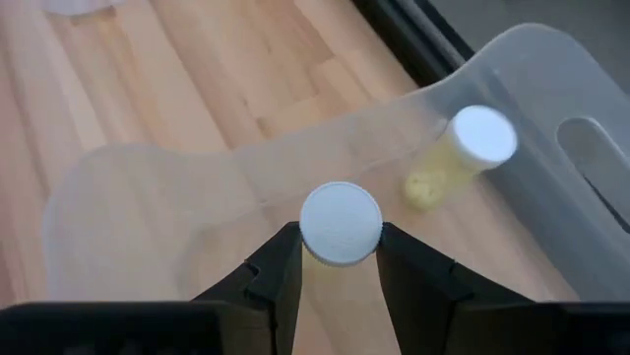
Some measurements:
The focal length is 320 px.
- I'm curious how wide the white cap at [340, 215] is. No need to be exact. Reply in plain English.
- 3 cm wide.
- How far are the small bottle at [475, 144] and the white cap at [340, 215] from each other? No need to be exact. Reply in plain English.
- Best guess: 7 cm.
